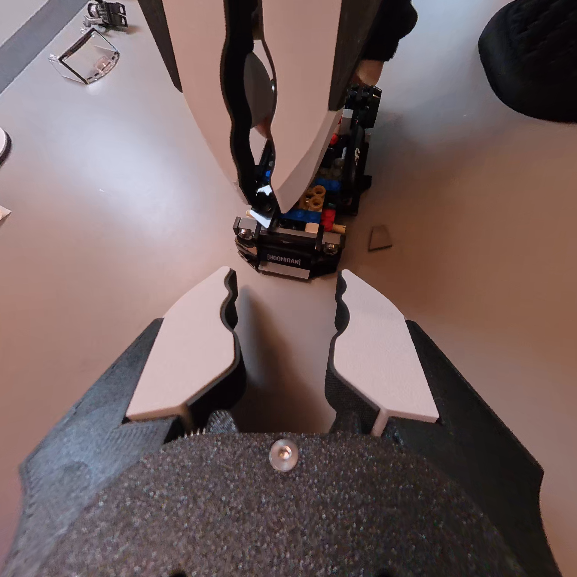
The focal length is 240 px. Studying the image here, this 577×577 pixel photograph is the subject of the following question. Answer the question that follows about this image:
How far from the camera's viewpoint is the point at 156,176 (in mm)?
186

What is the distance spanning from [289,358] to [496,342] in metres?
0.118

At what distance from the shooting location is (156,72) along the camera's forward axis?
0.223 m

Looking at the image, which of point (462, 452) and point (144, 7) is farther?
point (144, 7)

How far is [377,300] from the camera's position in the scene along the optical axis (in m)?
0.101

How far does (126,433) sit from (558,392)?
194mm

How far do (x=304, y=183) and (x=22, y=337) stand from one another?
19.4cm

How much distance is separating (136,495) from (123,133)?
254 millimetres

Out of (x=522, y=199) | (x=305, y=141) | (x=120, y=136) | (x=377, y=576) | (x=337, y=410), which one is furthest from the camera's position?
(x=120, y=136)

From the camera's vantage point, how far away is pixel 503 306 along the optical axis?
0.469 ft

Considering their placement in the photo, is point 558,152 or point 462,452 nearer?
point 462,452

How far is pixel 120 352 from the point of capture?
5.70 inches

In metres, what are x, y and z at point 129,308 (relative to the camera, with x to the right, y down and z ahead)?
(-0.100, 0.013, 0.153)

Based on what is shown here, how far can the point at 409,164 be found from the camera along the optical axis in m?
0.178

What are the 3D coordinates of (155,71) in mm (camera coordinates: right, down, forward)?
(-123, -201, 224)

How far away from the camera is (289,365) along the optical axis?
0.454 feet

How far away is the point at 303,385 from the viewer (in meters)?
0.135
